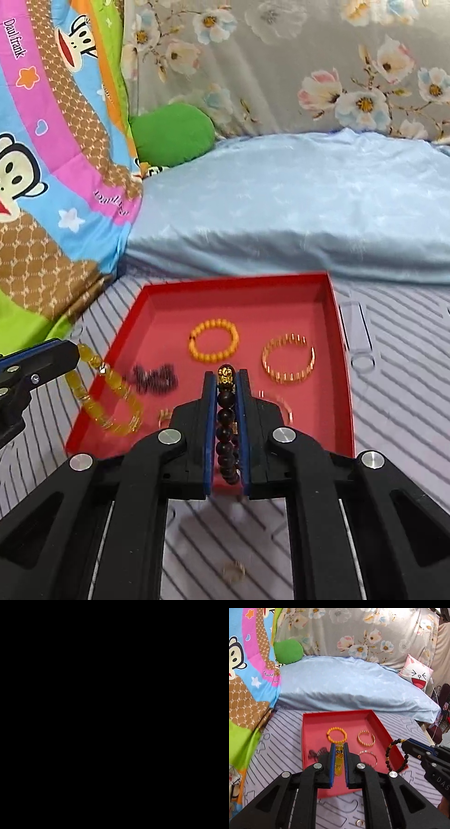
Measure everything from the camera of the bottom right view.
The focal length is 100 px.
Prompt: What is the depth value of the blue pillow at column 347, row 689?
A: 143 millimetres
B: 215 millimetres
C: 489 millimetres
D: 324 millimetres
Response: C

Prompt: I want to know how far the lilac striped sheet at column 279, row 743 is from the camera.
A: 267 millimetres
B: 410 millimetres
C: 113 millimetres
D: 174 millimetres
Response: A

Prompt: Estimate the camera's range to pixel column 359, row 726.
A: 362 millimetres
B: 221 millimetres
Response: A

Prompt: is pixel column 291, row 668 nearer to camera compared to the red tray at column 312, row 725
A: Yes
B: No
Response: B

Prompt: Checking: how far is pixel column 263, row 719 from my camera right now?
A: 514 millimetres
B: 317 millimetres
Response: B

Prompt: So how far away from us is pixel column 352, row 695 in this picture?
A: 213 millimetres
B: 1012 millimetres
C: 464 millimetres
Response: C

